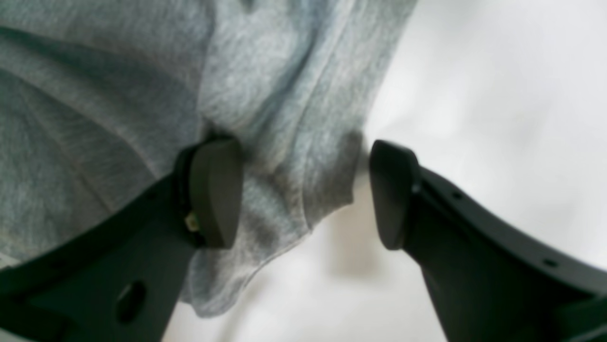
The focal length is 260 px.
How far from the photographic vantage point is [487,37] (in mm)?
119

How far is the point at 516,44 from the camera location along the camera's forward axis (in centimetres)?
12.0

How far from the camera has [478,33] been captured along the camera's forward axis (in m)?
0.12

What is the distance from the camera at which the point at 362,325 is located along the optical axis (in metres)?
0.16

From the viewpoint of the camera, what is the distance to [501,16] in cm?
11.7
